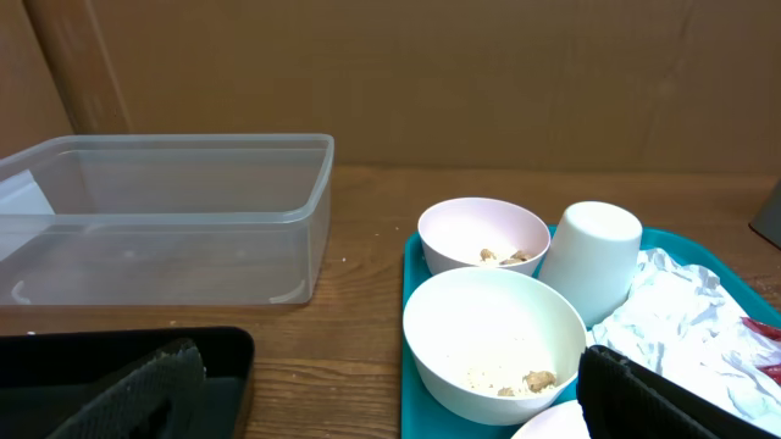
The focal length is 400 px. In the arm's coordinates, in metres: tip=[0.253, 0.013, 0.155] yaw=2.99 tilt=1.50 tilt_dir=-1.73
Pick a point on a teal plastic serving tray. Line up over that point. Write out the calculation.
Teal plastic serving tray: pixel (435, 420)
Where the gripper would land: below the picture
Gap right in the picture ~ 0.031 m
Gap up in the picture ~ 0.090 m
Picture right, in the arm's axes = (cos(yaw), sin(yaw)) = (cos(2.99), sin(2.99)) = (-0.989, 0.151)
Picture up, in the arm's axes = (-sin(yaw), cos(yaw)) = (-0.151, -0.989)
Move = gap right * picture right + gap up * picture up = 0.031 * (-0.989, 0.151) + 0.090 * (-0.151, -0.989) = (-0.044, -0.084) m
Target = tip + move = (0.253, 0.013) + (-0.044, -0.084) = (0.209, -0.071) m
Length of the move = sqrt((-0.044)**2 + (-0.084)**2) = 0.095 m
Lined up to begin with (within 0.02 m)? 0.095 >= 0.02, so no
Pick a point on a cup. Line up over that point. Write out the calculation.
Cup: pixel (590, 264)
Where the gripper would land: below the picture
Gap right in the picture ~ 0.154 m
Gap up in the picture ~ 0.179 m
Picture right, in the arm's axes = (cos(yaw), sin(yaw)) = (cos(2.99), sin(2.99)) = (-0.989, 0.151)
Picture up, in the arm's axes = (-sin(yaw), cos(yaw)) = (-0.151, -0.989)
Move = gap right * picture right + gap up * picture up = 0.154 * (-0.989, 0.151) + 0.179 * (-0.151, -0.989) = (-0.179, -0.154) m
Target = tip + move = (0.253, 0.013) + (-0.179, -0.154) = (0.074, -0.141) m
Length of the move = sqrt((-0.179)**2 + (-0.154)**2) = 0.236 m
Lined up to begin with (within 0.02 m)? 0.236 >= 0.02, so no
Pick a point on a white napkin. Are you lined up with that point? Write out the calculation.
White napkin: pixel (676, 328)
Where the gripper would land: below the picture
Gap right in the picture ~ 0.203 m
Gap up in the picture ~ 0.135 m
Picture right, in the arm's axes = (cos(yaw), sin(yaw)) = (cos(2.99), sin(2.99)) = (-0.989, 0.151)
Picture up, in the arm's axes = (-sin(yaw), cos(yaw)) = (-0.151, -0.989)
Move = gap right * picture right + gap up * picture up = 0.203 * (-0.989, 0.151) + 0.135 * (-0.151, -0.989) = (-0.221, -0.103) m
Target = tip + move = (0.253, 0.013) + (-0.221, -0.103) = (0.032, -0.090) m
Length of the move = sqrt((-0.221)**2 + (-0.103)**2) = 0.244 m
Lined up (within 0.02 m)? 0.244 >= 0.02, so no
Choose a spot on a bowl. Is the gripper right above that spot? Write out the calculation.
Bowl: pixel (478, 309)
Where the gripper would land: below the picture
Gap right in the picture ~ 0.069 m
Gap up in the picture ~ 0.162 m
Picture right, in the arm's axes = (cos(yaw), sin(yaw)) = (cos(2.99), sin(2.99)) = (-0.989, 0.151)
Picture up, in the arm's axes = (-sin(yaw), cos(yaw)) = (-0.151, -0.989)
Move = gap right * picture right + gap up * picture up = 0.069 * (-0.989, 0.151) + 0.162 * (-0.151, -0.989) = (-0.093, -0.150) m
Target = tip + move = (0.253, 0.013) + (-0.093, -0.150) = (0.160, -0.137) m
Length of the move = sqrt((-0.093)**2 + (-0.150)**2) = 0.176 m
Lined up (within 0.02 m)? 0.176 >= 0.02, so no
